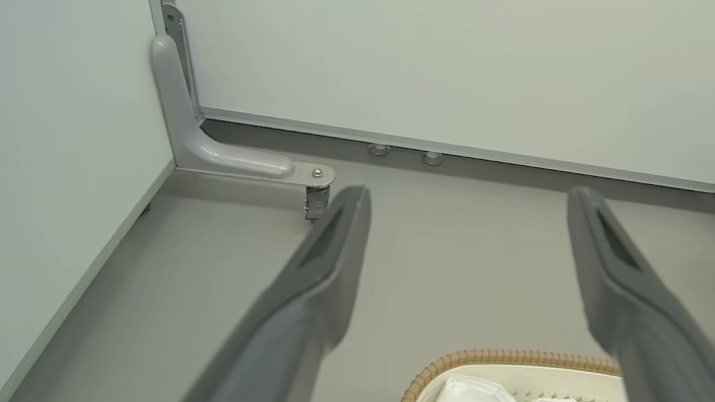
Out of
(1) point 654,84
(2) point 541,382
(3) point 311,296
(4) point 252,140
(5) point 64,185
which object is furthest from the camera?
(4) point 252,140

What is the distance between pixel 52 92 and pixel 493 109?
0.579 metres

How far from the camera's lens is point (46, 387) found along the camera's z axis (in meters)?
0.609

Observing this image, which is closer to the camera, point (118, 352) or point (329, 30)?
point (118, 352)

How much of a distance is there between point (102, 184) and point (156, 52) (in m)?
0.185

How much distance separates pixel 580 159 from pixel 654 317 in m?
0.823

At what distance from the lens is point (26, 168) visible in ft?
1.628

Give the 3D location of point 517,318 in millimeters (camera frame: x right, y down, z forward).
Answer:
(227, 168, 670)

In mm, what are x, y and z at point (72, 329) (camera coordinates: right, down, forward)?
(-346, 159, 669)

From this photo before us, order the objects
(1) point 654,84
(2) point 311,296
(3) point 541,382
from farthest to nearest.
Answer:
(1) point 654,84, (3) point 541,382, (2) point 311,296

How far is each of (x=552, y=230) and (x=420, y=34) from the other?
0.389 m

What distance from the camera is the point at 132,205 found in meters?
0.694

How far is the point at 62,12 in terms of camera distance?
20.24 inches

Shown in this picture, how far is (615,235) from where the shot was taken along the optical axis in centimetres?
9.0

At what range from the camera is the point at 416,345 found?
0.642m

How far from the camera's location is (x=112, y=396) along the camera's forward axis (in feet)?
1.965

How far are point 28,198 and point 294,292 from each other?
0.505m

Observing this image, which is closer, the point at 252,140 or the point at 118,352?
the point at 118,352

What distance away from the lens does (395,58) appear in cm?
77.5

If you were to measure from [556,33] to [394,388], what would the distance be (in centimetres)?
54.9

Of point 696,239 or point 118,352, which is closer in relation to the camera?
point 118,352

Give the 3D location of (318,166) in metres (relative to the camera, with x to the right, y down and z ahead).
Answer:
(-0.056, -0.054, 0.806)

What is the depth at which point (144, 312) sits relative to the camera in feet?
2.261
